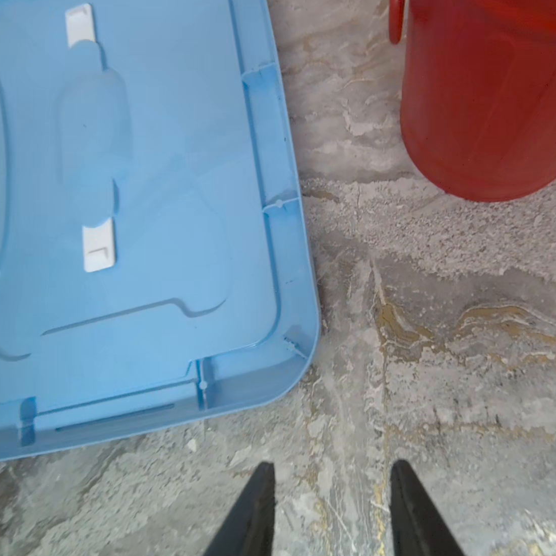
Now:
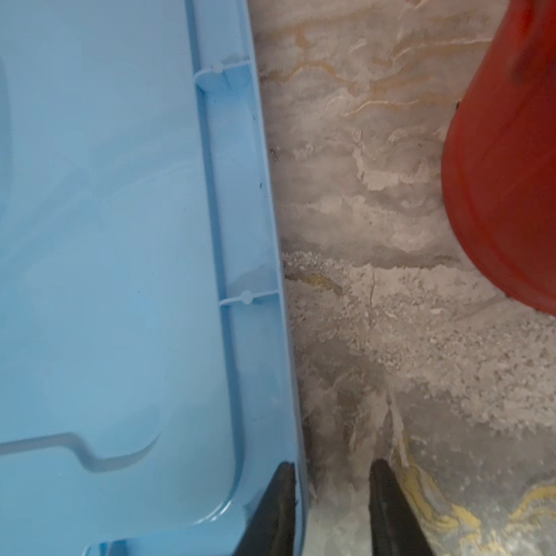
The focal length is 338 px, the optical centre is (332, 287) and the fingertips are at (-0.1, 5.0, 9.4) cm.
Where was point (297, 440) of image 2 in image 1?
[314, 292]
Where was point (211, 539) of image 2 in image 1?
[263, 357]
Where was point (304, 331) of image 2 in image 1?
[316, 227]
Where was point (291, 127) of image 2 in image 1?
[302, 102]
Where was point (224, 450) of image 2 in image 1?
[268, 302]
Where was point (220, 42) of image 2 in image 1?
[256, 53]
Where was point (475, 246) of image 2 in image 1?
[421, 161]
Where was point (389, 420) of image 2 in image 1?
[372, 276]
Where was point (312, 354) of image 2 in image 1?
[321, 241]
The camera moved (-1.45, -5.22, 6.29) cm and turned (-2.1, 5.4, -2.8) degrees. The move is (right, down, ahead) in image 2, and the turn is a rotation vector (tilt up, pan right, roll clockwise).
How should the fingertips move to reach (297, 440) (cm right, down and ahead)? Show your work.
Match in image 1: (314, 292)
Lens distortion: small
With the camera's turn undone = (314, 292) rotated by (2.1, -5.4, 2.8) degrees = (282, 278)
Disparity in y = 278 - 440 = -162 px
Pixels from centre = 278 - 287 = -9 px
Depth = (focal length × move down - pixels from centre × move ahead) / disparity = (338 × (-5.22) - (-9) × 6.29) / (-162) = (-1764.36 - (-56.61)) / (-162) = -1707.75 / (-162) = 10.5 cm
Right of the camera ≈ -1.1 cm
Down from the camera ≈ 4.5 cm
From the fingertips = (right, down, depth) - fingertips = (-1.1, 4.5, 10.5) - (-0.1, 5.0, 9.4) = (-1.0, -0.5, 1.1) cm
Would the fingertips close on that exact spot? maybe
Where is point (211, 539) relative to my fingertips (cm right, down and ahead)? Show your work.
Match in image 1: (263, 357)
Lens distortion: small
With the camera's turn undone = (263, 357) rotated by (2.1, -5.4, 2.8) degrees = (227, 341)
Disparity in y = 341 - 539 = -198 px
Pixels from centre = 341 - 287 = 54 px
Depth = (focal length × move down - pixels from centre × move ahead) / disparity = (338 × (-5.22) - 54 × 6.29) / (-198) = (-1764.36 - 339.66) / (-198) = -2104.02 / (-198) = 10.6 cm
Right of the camera ≈ -3.8 cm
Down from the camera ≈ 7.4 cm
From the fingertips = (right, down, depth) - fingertips = (-3.8, 7.4, 10.6) - (-0.1, 5.0, 9.4) = (-3.7, 2.4, 1.2) cm
Would the fingertips close on that exact spot? no
